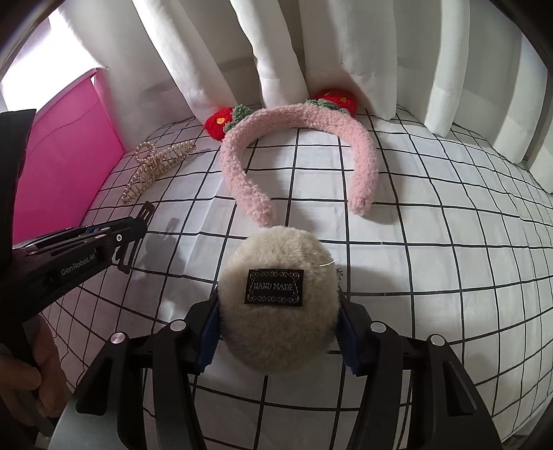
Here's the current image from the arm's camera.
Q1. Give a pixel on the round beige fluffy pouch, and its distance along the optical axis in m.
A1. x=276, y=302, 0.08 m

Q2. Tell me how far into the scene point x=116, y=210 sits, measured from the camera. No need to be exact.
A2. 0.22 m

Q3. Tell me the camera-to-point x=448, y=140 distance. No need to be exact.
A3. 0.20 m

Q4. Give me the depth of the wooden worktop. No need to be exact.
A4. I can't spot any wooden worktop.

